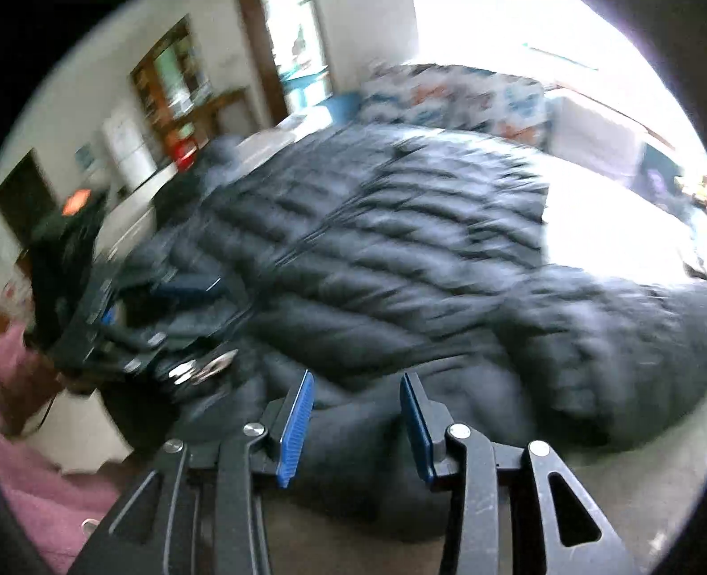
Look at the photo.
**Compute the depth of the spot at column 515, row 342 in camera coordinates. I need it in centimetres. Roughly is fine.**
Approx. 13 cm

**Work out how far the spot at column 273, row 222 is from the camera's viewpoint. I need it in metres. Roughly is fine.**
Approx. 0.28 m

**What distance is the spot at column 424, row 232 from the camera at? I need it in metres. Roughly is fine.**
Approx. 0.22 m

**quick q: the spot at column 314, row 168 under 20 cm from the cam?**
No

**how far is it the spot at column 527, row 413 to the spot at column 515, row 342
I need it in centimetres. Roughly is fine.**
Approx. 4 cm

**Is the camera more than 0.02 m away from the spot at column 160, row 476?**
Yes

